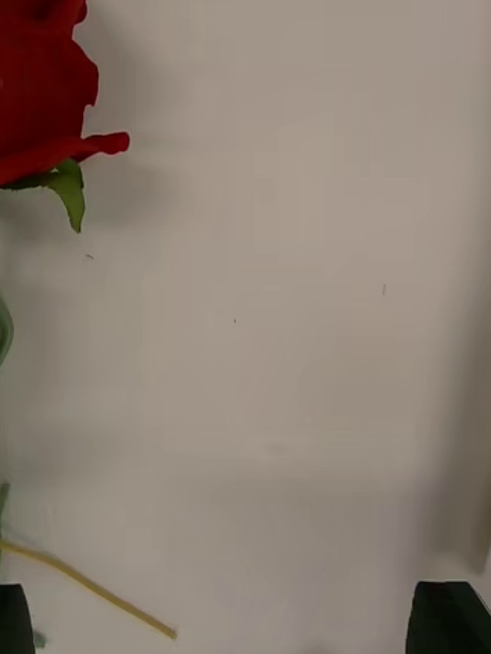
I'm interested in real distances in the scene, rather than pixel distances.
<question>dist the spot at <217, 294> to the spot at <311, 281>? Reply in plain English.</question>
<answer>The segment joining the spot at <217, 294> and the spot at <311, 281> has a length of 3.7 centimeters.</answer>
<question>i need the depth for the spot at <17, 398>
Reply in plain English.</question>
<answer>Relative to the camera, the spot at <17, 398> sits at a depth of 20.9 centimeters.</answer>
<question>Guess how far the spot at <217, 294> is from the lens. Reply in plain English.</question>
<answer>The z-distance from the camera to the spot at <217, 294> is 20.8 centimeters.</answer>
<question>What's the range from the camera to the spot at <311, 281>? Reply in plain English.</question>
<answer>The spot at <311, 281> appears at a camera distance of 21.2 centimeters.</answer>
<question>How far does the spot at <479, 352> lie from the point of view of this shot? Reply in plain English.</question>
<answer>The estimated depth of the spot at <479, 352> from the camera is 23.6 centimeters.</answer>
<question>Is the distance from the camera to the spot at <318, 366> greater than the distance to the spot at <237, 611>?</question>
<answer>No.</answer>
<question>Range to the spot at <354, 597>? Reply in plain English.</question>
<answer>From the lens, the spot at <354, 597> is about 27.6 centimeters away.</answer>
